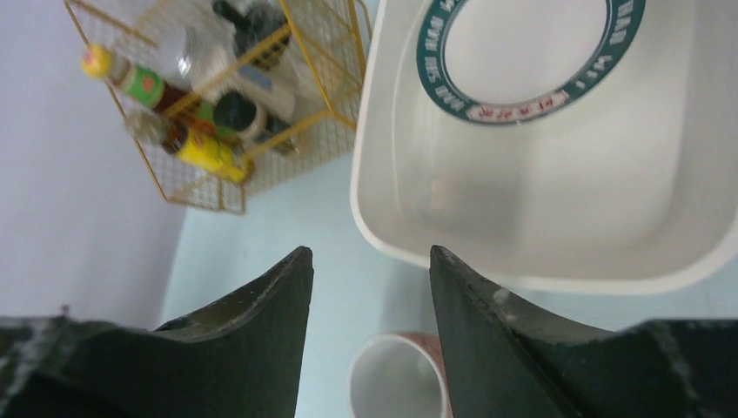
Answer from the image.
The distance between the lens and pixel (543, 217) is 32.4 centimeters.
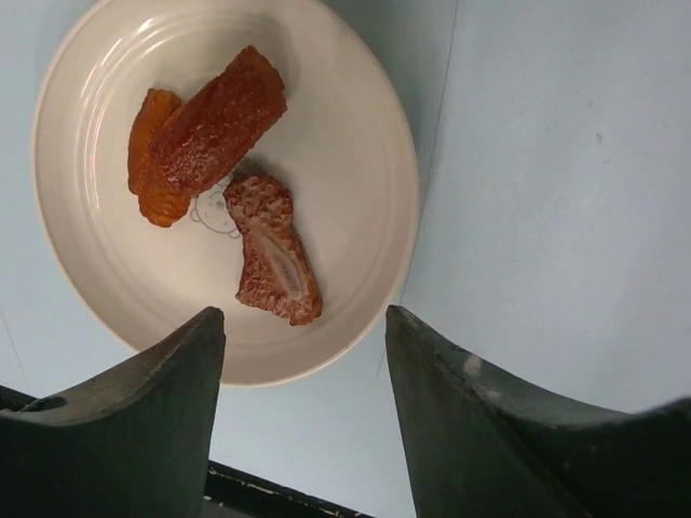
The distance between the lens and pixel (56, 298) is 28.1 centimeters.
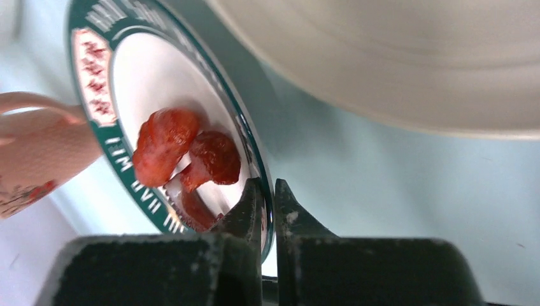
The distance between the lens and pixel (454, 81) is 8.0 centimeters.
